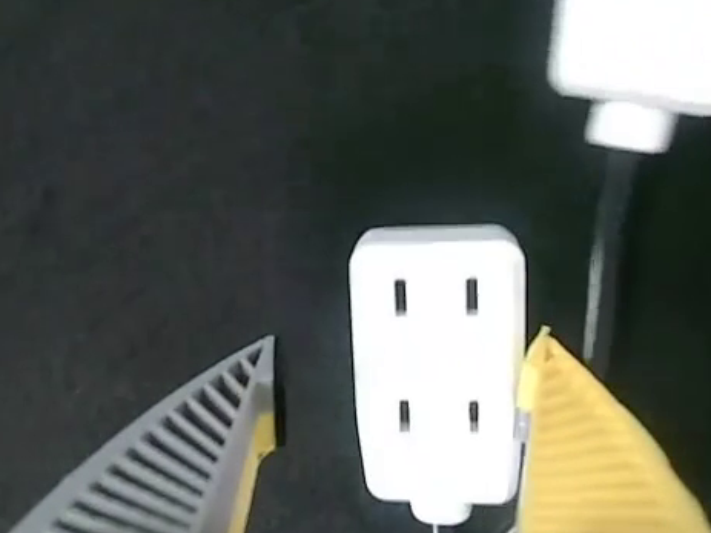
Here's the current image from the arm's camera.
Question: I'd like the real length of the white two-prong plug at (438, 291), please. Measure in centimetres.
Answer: 5.2

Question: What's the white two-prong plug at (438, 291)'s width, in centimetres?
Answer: 2.6

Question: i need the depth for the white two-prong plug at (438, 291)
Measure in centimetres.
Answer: 11.2

